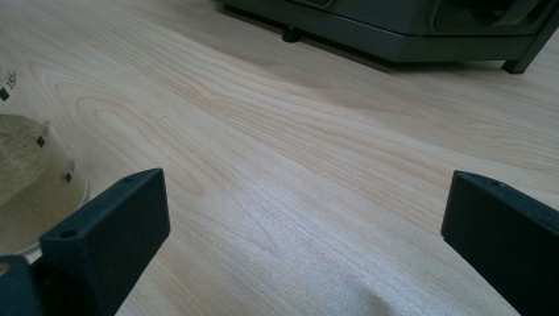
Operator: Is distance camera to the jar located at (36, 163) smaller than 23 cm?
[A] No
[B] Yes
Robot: B
